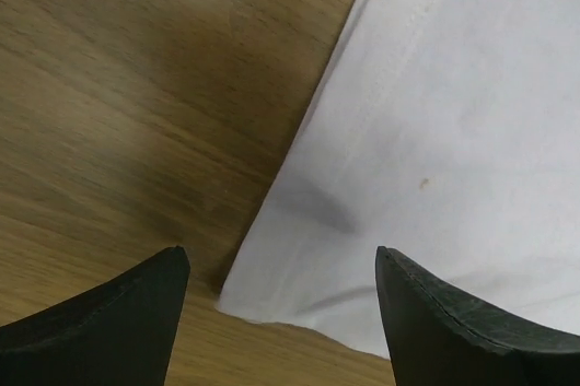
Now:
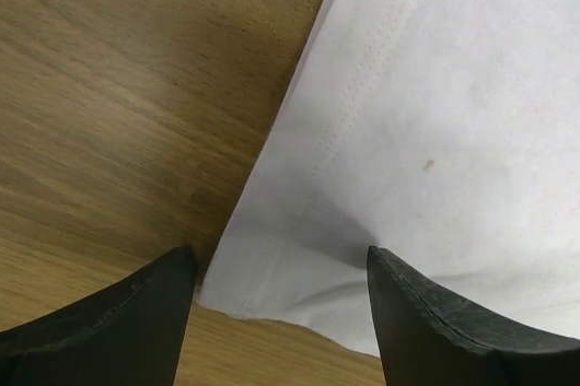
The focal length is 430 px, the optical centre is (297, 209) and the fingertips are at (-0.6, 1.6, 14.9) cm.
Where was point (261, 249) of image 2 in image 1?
[276, 259]
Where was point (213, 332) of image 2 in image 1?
[227, 337]
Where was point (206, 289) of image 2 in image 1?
[224, 295]
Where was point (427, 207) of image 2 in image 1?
[422, 220]
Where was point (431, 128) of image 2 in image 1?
[426, 152]
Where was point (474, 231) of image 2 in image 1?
[463, 240]
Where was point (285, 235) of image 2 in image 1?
[298, 245]
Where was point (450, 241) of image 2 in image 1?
[442, 249]
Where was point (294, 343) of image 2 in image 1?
[301, 345]
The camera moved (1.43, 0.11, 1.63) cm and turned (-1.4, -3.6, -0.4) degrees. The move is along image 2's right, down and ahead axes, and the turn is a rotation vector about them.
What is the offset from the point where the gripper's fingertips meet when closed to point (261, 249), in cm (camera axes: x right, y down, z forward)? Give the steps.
Same point in image 1: (276, 259)
Lens distortion: small
Without the rotation = (276, 259) rotated by (1.4, 3.6, 0.4) degrees = (303, 248)
Parallax in x = 303 − 261 = 42 px
Pixels from centre = 303 − 297 = 6 px
Depth = (focal length × move right − pixels from centre × move ahead) ÷ parallax = (430 × 1.43 − 6 × 1.63) ÷ 42 = (614.9 − 9.78) ÷ 42 = 605.12 ÷ 42 = 14.4 cm
Right of the camera = (x − centre x) × depth ÷ focal length = (261 − 297) × 14.4 ÷ 430 = -1.2 cm
Down from the camera = (y − centre y) × depth ÷ focal length = (249 − 209) × 14.4 ÷ 430 = 1.3 cm
From the fingertips = (right, down, depth) − fingertips = (-1.2, 1.3, 14.4) − (-0.6, 1.6, 14.9) = (-0.6, -0.3, -0.5) cm
Would the fingertips close on that exact spot? yes
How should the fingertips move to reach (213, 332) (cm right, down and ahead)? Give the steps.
Same point in image 1: (227, 337)
Lens distortion: small
Without the rotation = (227, 337) rotated by (1.4, 3.6, 0.4) degrees = (254, 324)
Parallax in x = 254 − 213 = 41 px
Pixels from centre = 254 − 297 = -43 px
Depth = (focal length × move right − pixels from centre × move ahead) ÷ parallax = (430 × 1.43 − (-43) × 1.63) ÷ 41 = (614.9 − (-70.09)) ÷ 41 = 684.99 ÷ 41 = 16.7 cm
Right of the camera = (x − centre x) × depth ÷ focal length = (213 − 297) × 16.7 ÷ 430 = -3.3 cm
Down from the camera = (y − centre y) × depth ÷ focal length = (332 − 209) × 16.7 ÷ 430 = 4.8 cm
From the fingertips = (right, down, depth) − fingertips = (-3.3, 4.8, 16.7) − (-0.6, 1.6, 14.9) = (-2.7, 3.2, 1.8) cm
Would the fingertips close on that exact spot? no
